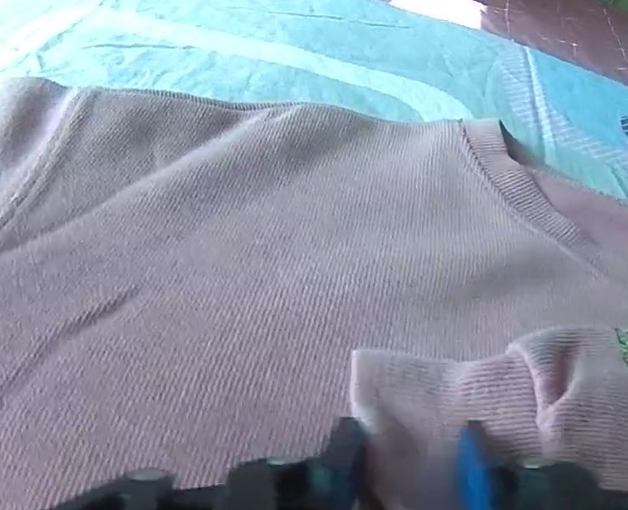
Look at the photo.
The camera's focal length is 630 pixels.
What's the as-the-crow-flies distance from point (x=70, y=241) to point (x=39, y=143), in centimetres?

5.7

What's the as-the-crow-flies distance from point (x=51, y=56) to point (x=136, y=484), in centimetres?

25.9

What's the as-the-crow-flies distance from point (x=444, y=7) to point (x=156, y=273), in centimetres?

112.6

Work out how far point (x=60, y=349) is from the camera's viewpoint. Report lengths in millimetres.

164

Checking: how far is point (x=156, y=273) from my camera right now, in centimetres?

19.2

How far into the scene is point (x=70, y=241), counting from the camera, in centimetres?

19.6

